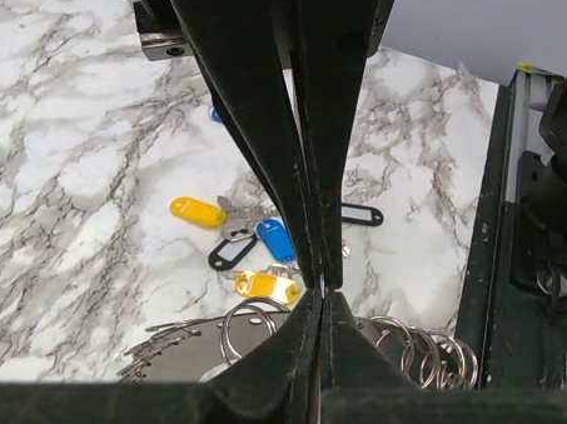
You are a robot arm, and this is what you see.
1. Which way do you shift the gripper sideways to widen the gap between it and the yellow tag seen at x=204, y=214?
right
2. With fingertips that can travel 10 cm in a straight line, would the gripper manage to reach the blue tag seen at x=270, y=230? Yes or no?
no
